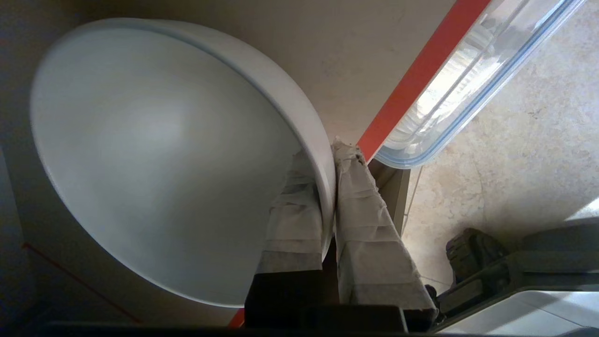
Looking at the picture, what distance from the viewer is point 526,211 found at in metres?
0.60

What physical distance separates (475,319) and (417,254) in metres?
0.27

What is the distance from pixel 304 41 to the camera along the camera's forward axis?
0.12m

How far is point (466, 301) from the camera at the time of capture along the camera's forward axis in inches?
20.11

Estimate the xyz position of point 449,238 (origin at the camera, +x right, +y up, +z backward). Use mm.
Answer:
(346, -155, -693)

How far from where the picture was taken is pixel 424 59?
0.12 metres

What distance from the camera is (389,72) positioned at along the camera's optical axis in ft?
0.40

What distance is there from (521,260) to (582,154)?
0.24m

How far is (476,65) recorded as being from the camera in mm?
283

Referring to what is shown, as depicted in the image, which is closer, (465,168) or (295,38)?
(295,38)

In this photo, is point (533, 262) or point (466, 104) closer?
point (466, 104)

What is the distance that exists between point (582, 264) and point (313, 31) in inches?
20.62

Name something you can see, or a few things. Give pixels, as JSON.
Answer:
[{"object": "dish", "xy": [155, 155]}]

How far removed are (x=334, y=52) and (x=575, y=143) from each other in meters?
0.61

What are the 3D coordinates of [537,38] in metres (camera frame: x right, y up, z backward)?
(0.206, 0.115, -0.258)

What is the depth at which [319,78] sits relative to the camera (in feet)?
0.42

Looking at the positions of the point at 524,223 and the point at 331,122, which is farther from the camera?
the point at 524,223

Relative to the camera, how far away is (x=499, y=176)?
0.59 meters
